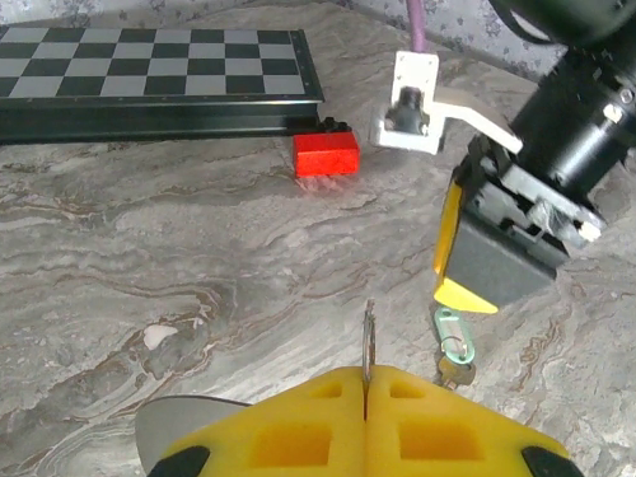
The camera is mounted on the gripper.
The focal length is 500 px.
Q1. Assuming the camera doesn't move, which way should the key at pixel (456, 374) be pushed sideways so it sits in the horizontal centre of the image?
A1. left

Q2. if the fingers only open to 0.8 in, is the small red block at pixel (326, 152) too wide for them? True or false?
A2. true

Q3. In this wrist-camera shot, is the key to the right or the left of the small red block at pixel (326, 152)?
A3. right

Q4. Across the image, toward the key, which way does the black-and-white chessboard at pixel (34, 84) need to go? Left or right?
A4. right

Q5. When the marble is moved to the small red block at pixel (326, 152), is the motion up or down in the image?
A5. up

